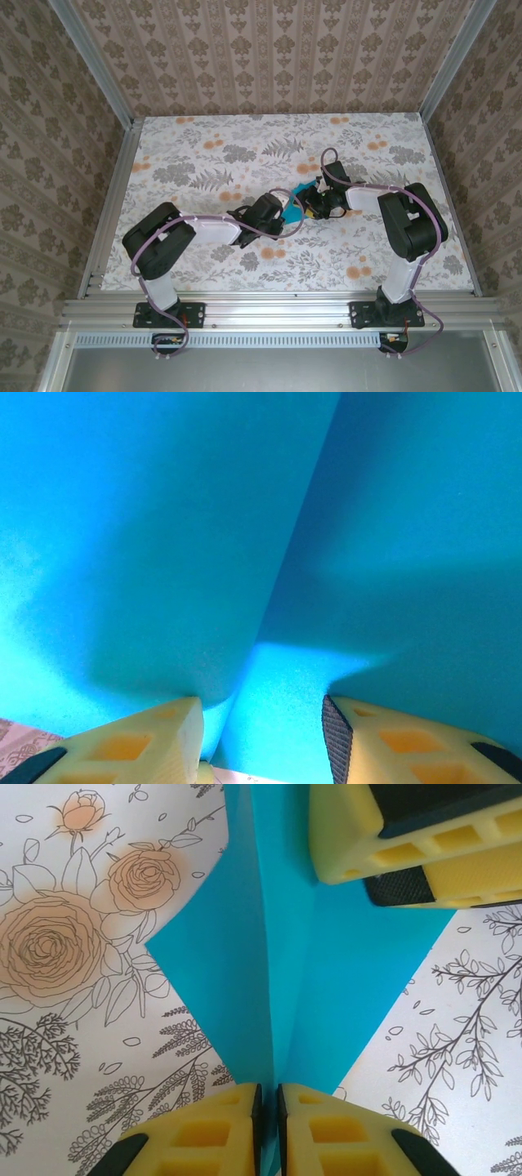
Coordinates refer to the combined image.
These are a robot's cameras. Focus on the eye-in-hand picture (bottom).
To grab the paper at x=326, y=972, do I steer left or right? right
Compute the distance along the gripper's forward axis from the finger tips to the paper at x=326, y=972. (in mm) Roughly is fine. 34 mm
